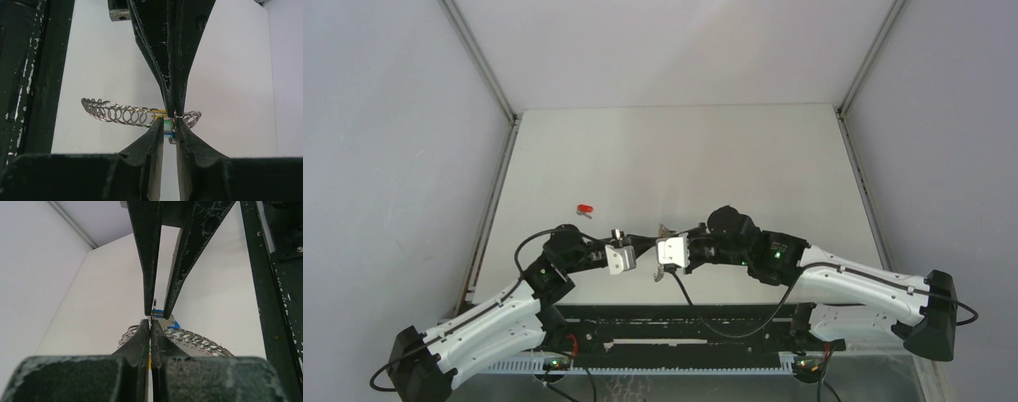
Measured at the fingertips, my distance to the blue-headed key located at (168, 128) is 0.007 metres.
